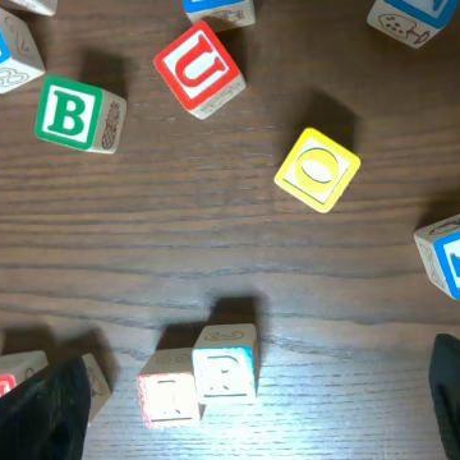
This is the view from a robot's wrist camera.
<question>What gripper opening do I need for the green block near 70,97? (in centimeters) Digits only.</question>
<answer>2.9</answer>
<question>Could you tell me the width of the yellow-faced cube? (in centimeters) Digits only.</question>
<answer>2.9</answer>
